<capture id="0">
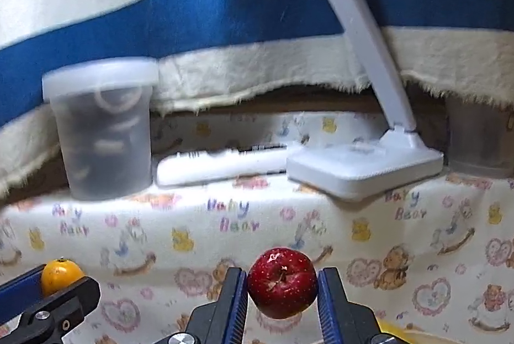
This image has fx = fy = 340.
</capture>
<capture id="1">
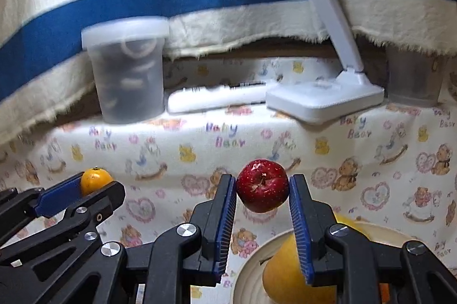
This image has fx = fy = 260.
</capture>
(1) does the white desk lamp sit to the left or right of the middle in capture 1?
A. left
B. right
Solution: B
